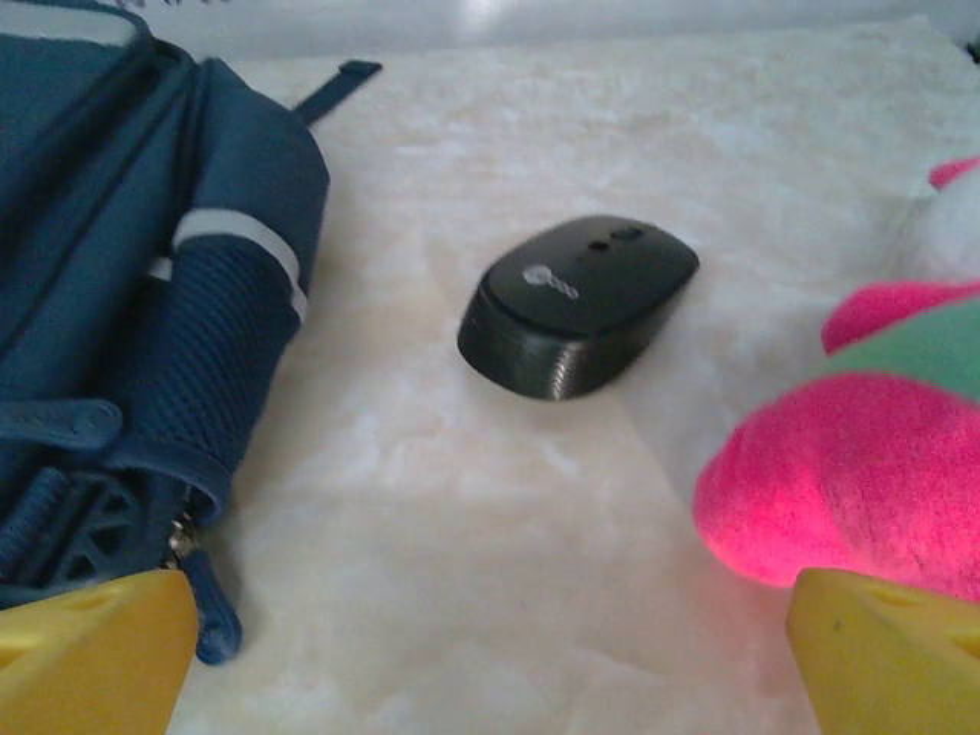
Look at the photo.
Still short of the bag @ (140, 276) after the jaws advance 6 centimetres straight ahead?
yes
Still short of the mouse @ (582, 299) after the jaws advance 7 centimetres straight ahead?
yes
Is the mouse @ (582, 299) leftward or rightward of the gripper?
For the mouse @ (582, 299), it's right.
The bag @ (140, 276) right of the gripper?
no
